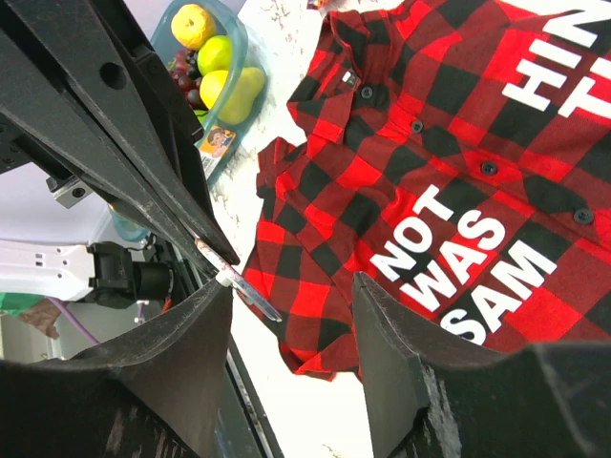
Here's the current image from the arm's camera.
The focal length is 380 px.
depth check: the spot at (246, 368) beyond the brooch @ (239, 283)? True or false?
true
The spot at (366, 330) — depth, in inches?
That's 4.4 in.
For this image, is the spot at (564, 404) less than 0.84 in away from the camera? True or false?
false
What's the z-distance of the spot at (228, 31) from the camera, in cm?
The depth is 46.8 cm.
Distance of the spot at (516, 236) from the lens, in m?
I'd estimate 0.306 m.
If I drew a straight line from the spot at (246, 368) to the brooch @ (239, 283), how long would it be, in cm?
Approximately 40.6 cm.
